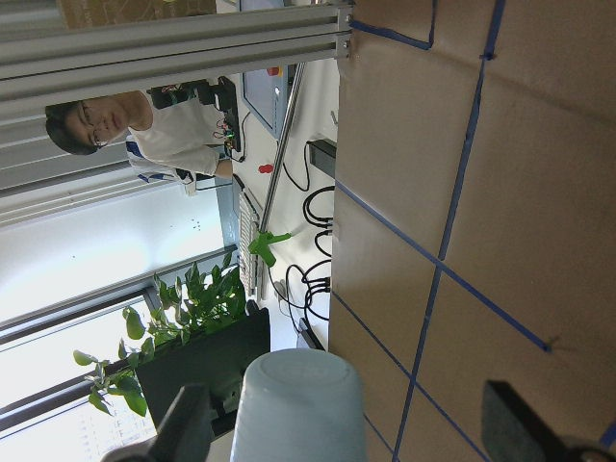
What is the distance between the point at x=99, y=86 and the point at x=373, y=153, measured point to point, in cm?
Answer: 34.3 cm
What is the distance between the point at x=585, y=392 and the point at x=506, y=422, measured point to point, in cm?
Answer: 39.0 cm
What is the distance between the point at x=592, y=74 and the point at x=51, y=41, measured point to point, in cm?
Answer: 46.7 cm
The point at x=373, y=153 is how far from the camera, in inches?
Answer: 24.1 in
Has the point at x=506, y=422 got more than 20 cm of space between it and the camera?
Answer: Nope
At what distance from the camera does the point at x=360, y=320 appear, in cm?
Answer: 80.9 cm
